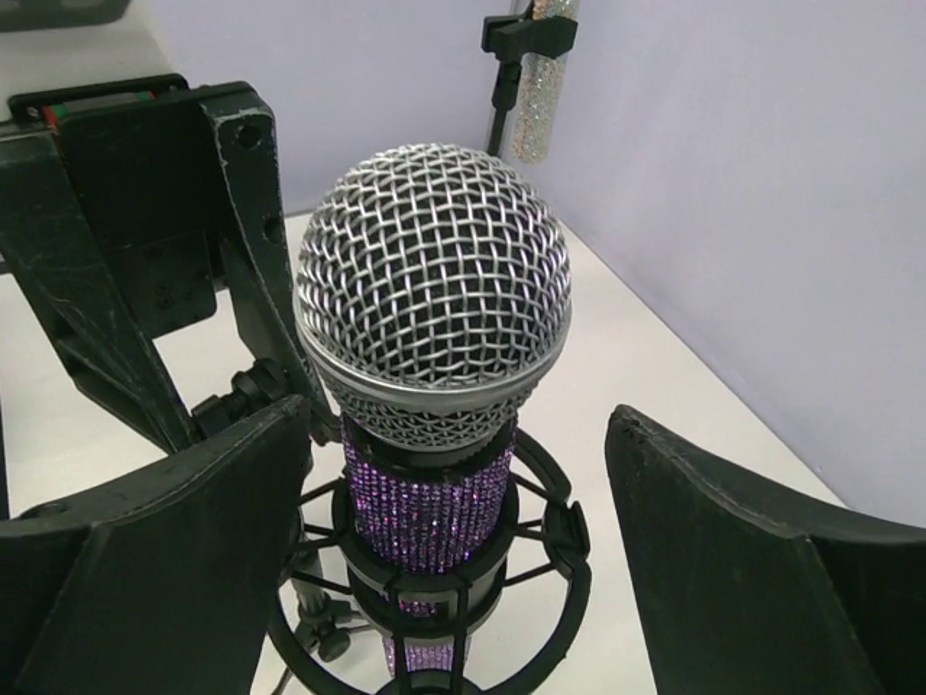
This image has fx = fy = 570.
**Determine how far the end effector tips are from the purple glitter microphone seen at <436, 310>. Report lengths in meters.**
I estimate 0.059 meters.

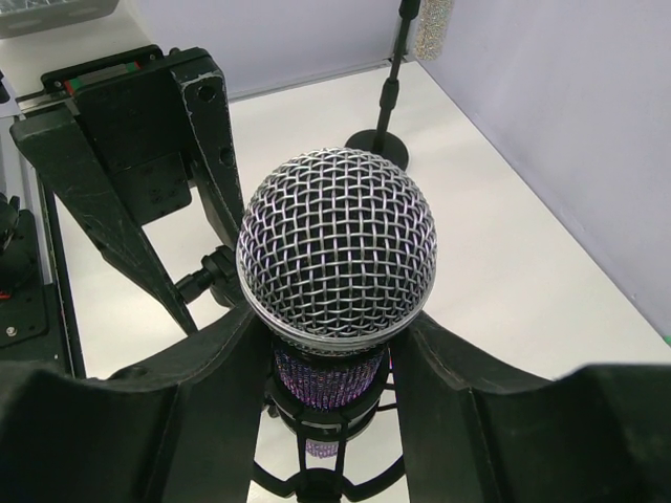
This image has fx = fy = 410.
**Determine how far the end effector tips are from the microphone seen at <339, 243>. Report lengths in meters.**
I estimate 0.058 meters.

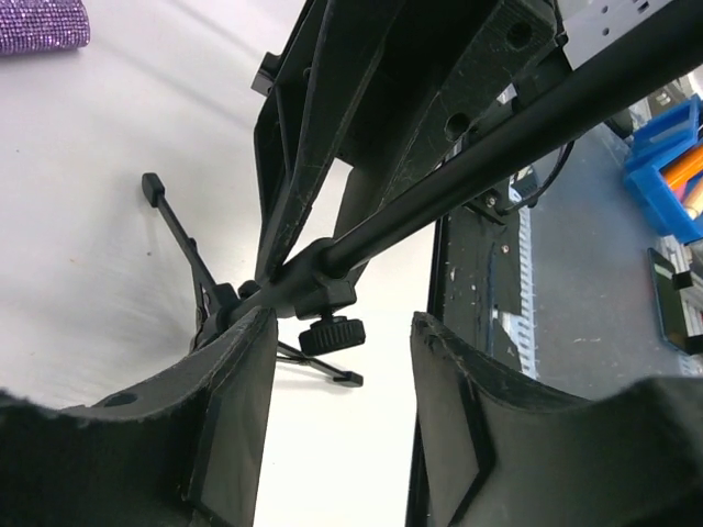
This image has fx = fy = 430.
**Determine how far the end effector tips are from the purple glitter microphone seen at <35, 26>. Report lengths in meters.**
I estimate 0.256 meters.

